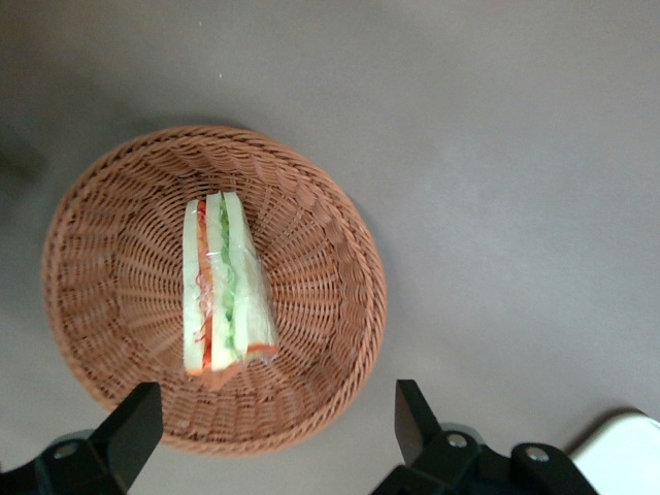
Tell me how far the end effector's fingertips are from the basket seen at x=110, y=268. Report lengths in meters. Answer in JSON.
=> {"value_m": 0.291}
